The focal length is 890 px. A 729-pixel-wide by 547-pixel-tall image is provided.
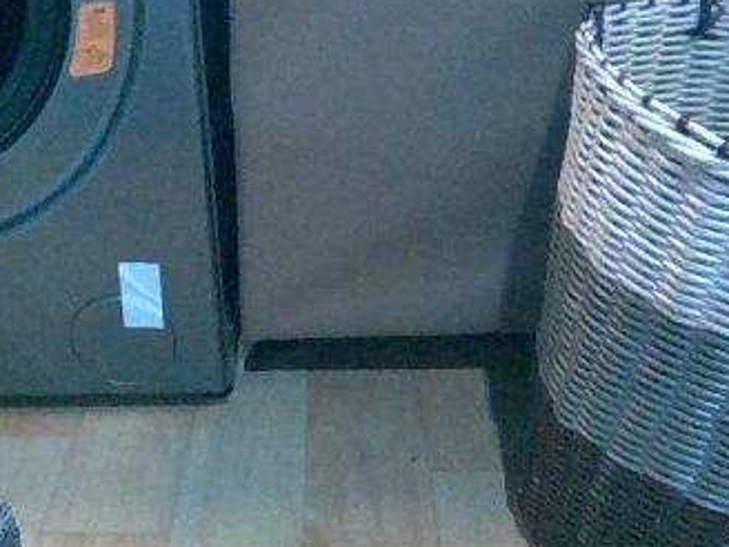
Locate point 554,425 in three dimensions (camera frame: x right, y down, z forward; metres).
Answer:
(0.159, 0.128, 0.752)

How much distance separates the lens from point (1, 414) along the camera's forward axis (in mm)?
966

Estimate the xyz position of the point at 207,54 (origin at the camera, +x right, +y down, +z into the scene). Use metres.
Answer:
(-0.148, -0.205, 0.832)

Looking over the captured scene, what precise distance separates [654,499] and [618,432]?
0.058 metres

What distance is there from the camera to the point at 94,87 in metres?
0.800

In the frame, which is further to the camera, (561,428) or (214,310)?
(214,310)

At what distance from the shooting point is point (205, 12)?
0.813 m

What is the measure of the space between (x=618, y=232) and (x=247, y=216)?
1.299ft

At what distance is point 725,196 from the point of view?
555 millimetres

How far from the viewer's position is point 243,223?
89.8 centimetres

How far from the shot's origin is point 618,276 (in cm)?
64.1

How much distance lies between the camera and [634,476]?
2.245ft

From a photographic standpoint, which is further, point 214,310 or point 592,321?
point 214,310

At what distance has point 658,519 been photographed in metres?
0.687

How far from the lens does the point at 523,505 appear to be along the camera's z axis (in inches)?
32.64

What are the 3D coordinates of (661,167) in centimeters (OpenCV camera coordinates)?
(18.9, -6.7, 58.5)

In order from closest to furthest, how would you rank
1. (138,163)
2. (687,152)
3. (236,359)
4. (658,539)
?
1. (687,152)
2. (658,539)
3. (138,163)
4. (236,359)

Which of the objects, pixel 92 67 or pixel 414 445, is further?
pixel 414 445

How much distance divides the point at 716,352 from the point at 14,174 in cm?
63.2

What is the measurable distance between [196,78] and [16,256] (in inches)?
10.35

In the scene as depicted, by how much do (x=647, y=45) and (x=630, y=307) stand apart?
0.268m

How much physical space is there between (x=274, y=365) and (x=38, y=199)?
0.356 m

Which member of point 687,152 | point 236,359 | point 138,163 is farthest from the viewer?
point 236,359
